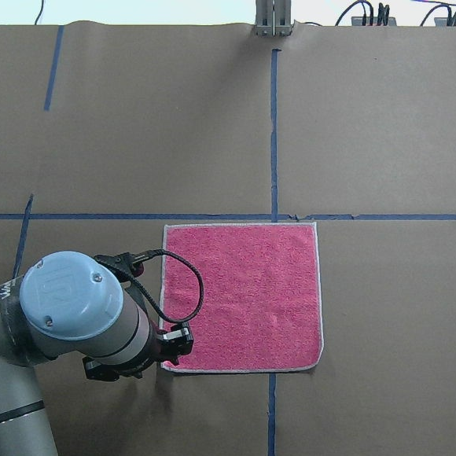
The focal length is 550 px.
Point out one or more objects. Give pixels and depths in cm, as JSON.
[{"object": "aluminium profile post", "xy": [273, 17], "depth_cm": 99.2}]
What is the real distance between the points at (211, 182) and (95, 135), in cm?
22.0
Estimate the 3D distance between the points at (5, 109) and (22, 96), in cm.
3.8
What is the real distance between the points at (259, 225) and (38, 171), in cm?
38.5
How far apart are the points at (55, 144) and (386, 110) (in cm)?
57.7
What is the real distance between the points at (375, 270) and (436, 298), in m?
0.104
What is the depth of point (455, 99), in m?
0.981
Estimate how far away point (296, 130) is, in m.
0.957
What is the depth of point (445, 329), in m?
0.829
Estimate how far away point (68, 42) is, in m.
1.018
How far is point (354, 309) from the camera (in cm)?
84.3
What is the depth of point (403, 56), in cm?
101.9
